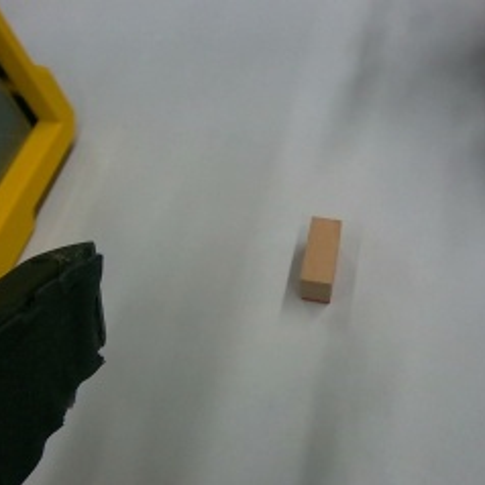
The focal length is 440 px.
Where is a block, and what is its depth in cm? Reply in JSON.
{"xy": [320, 259], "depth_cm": 20.7}
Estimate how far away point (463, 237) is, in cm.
23.7
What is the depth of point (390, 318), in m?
0.217
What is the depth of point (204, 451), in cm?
19.1
